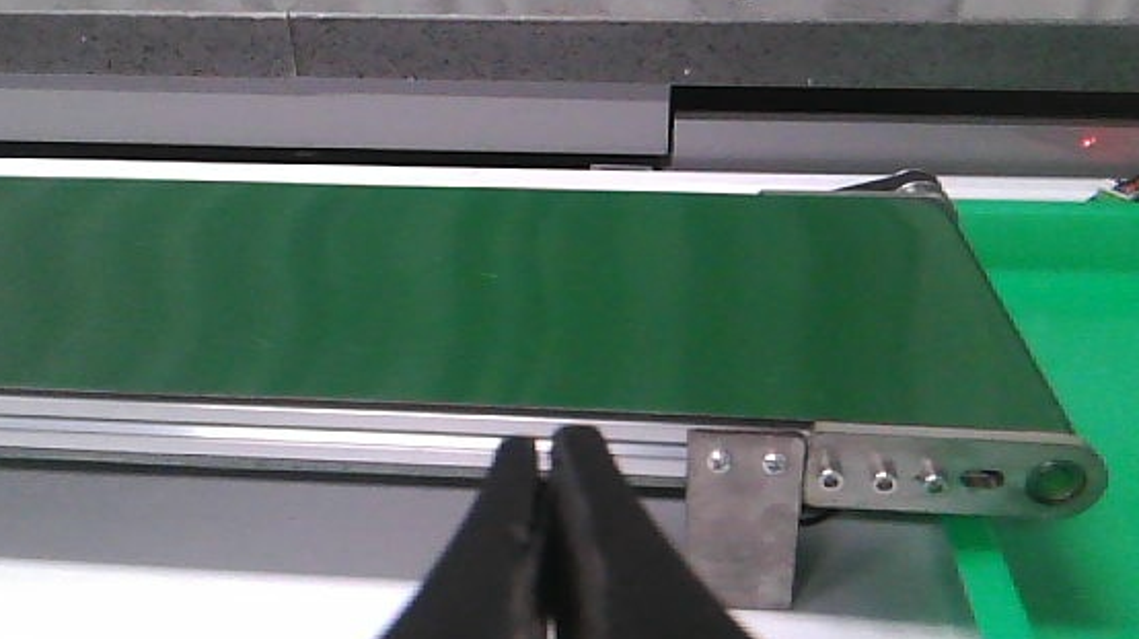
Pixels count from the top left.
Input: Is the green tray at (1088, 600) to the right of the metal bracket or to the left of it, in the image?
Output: right
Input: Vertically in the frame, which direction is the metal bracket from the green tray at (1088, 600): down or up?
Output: up
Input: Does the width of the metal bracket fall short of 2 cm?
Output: no
